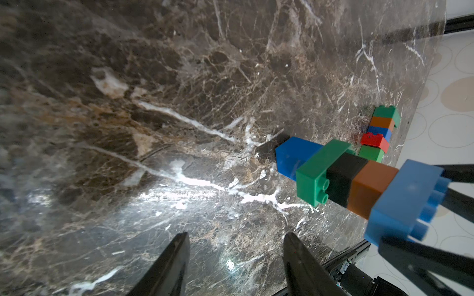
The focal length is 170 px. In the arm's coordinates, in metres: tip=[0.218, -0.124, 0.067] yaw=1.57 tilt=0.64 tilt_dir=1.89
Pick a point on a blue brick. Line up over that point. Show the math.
Blue brick: at (408, 201)
Going straight down, the gripper lands at: (194, 194)
Error right in the image ~ 0.097 m
Error up in the image ~ 0.015 m (measured parallel to the ground, though from here the point appears below the landing spot)
Image right, in the arm's axes = (cos(yaw), sin(yaw)) = (cos(1.57), sin(1.57)) = (0.001, 1.000)
Image up, in the arm's axes = (-sin(yaw), cos(yaw)) = (-1.000, 0.001)
Move = error right * image right + error up * image up = 0.097 * (0.001, 1.000) + 0.015 * (-1.000, 0.001) = (-0.015, 0.097) m
Goal = tip + move = (0.218, -0.124) + (-0.015, 0.097) = (0.203, -0.027) m
Length of the move = sqrt((-0.015)**2 + 0.097**2) = 0.098 m
Lined up already (within 0.02 m)? 0.098 >= 0.02, so no
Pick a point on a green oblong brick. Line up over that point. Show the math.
Green oblong brick: at (311, 180)
Going straight down, the gripper lands at: (194, 194)
Error right in the image ~ 0.081 m
Error up in the image ~ 0.012 m
Image right, in the arm's axes = (cos(yaw), sin(yaw)) = (cos(1.57), sin(1.57)) = (0.001, 1.000)
Image up, in the arm's axes = (-sin(yaw), cos(yaw)) = (-1.000, 0.001)
Move = error right * image right + error up * image up = 0.081 * (0.001, 1.000) + 0.012 * (-1.000, 0.001) = (-0.012, 0.081) m
Goal = tip + move = (0.218, -0.124) + (-0.012, 0.081) = (0.206, -0.043) m
Length of the move = sqrt((-0.012)**2 + 0.081**2) = 0.082 m
Lined up already (within 0.02 m)? 0.082 >= 0.02, so no
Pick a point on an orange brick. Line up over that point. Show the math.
Orange brick: at (371, 182)
Going straight down, the gripper lands at: (194, 194)
Error right in the image ~ 0.102 m
Error up in the image ~ 0.017 m
Image right, in the arm's axes = (cos(yaw), sin(yaw)) = (cos(1.57), sin(1.57)) = (0.001, 1.000)
Image up, in the arm's axes = (-sin(yaw), cos(yaw)) = (-1.000, 0.001)
Move = error right * image right + error up * image up = 0.102 * (0.001, 1.000) + 0.017 * (-1.000, 0.001) = (-0.017, 0.102) m
Goal = tip + move = (0.218, -0.124) + (-0.017, 0.102) = (0.201, -0.022) m
Length of the move = sqrt((-0.017)**2 + 0.102**2) = 0.103 m
Lined up already (within 0.02 m)? 0.103 >= 0.02, so no
